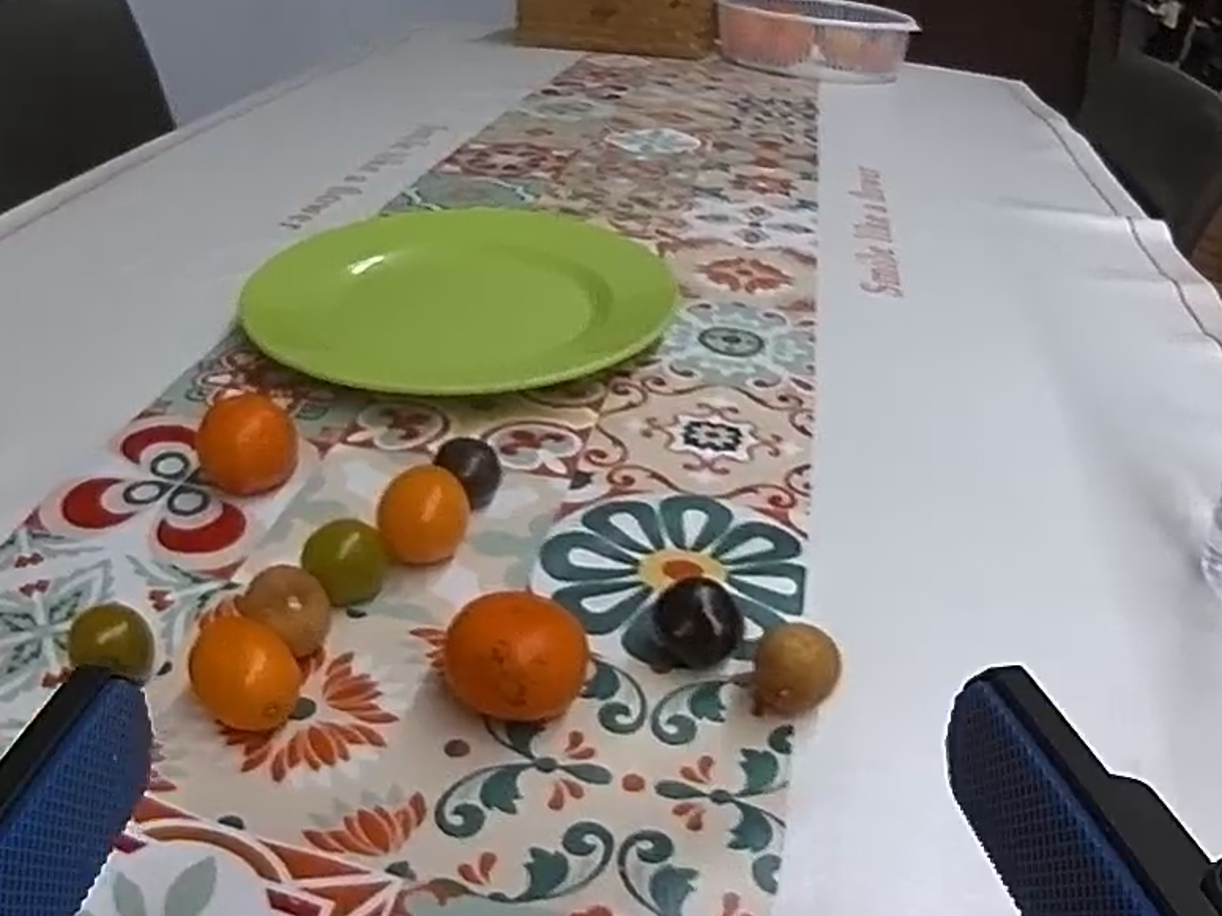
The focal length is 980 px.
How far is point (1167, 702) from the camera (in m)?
0.258
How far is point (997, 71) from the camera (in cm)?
228.3
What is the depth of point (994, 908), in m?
0.202
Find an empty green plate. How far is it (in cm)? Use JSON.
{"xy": [456, 298], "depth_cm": 49.7}
